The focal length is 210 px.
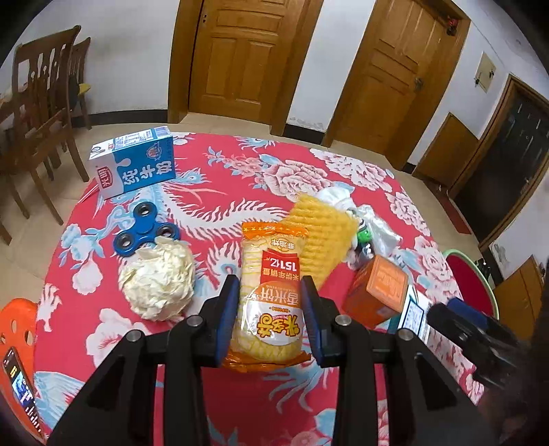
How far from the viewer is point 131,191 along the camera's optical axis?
224 mm

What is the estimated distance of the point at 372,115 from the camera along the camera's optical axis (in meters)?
1.689

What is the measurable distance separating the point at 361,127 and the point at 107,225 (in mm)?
2167

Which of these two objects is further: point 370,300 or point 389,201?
point 389,201

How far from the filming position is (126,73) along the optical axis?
1.048 metres

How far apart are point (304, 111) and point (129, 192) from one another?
1.604 metres

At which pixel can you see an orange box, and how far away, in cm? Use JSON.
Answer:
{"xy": [377, 292], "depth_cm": 15.7}

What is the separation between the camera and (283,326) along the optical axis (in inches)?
3.99

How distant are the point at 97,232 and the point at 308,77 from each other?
162.3 centimetres

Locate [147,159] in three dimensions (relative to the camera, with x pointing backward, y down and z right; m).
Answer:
(-0.213, -0.081, -0.149)

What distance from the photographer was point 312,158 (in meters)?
0.370

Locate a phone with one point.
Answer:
[17,374]

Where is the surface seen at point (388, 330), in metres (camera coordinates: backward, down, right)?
(-0.177, 0.108, 0.122)

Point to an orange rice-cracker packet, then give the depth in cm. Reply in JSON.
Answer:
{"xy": [269, 294], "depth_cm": 10.9}

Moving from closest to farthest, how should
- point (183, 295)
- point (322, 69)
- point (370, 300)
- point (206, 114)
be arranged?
1. point (183, 295)
2. point (370, 300)
3. point (322, 69)
4. point (206, 114)

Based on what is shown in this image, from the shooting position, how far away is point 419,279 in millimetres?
233

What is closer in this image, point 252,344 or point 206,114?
point 252,344

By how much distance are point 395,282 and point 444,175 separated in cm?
269.6

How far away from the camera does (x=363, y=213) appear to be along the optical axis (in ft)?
0.810

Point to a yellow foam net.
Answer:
(320, 236)

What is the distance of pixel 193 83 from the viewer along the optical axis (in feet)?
4.760

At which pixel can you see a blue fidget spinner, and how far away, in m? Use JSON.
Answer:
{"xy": [146, 230], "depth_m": 0.184}

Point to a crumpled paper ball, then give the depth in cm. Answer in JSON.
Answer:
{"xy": [158, 281], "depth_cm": 11.8}
